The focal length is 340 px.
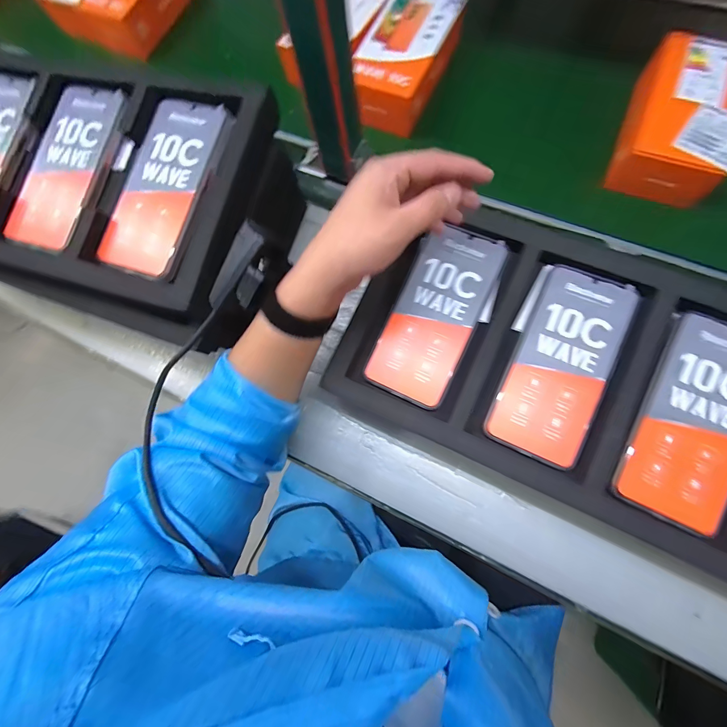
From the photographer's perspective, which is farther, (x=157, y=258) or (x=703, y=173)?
(x=703, y=173)

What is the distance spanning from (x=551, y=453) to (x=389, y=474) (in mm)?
172

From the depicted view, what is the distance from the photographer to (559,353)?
11.93 inches

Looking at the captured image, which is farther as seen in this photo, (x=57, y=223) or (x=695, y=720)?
(x=695, y=720)

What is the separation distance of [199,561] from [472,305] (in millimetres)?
300

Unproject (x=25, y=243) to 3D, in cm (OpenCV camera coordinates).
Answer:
(-32.7, -11.6, 32.8)

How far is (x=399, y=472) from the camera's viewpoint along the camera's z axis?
15.30 inches

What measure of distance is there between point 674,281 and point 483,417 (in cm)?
21.1

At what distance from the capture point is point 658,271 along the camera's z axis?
1.034 ft

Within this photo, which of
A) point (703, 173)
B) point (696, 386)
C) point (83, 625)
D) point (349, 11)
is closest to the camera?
point (83, 625)

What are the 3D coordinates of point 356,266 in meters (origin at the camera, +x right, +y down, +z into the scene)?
(-0.005, -0.064, 0.224)

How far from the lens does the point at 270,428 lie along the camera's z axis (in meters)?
0.30

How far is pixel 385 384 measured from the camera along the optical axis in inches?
12.58

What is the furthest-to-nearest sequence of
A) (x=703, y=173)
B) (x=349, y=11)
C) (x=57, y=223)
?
(x=349, y=11), (x=703, y=173), (x=57, y=223)

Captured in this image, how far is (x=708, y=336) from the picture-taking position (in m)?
0.29

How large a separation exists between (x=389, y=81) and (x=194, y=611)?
0.57 meters

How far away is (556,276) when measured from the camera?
315 millimetres

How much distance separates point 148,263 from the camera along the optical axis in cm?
30.5

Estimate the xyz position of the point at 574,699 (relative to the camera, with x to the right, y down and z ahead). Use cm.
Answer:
(42.5, 67.5, 68.3)

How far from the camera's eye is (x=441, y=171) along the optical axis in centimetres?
23.5

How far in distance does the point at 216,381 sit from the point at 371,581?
0.720 feet

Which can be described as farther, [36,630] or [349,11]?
[349,11]

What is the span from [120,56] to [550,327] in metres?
0.72
